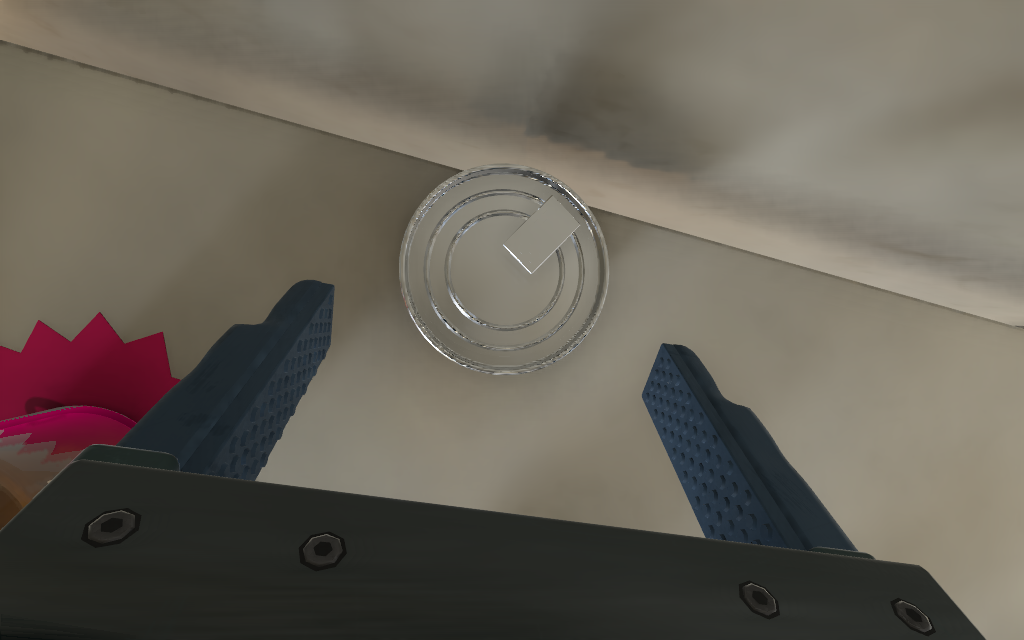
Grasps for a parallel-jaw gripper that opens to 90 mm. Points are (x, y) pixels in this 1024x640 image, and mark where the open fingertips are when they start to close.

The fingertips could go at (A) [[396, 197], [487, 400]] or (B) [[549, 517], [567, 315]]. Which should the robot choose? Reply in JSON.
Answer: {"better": "A", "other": "finger_hits_object"}

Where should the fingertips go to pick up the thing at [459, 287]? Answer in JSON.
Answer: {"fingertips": [[425, 182], [565, 367]]}

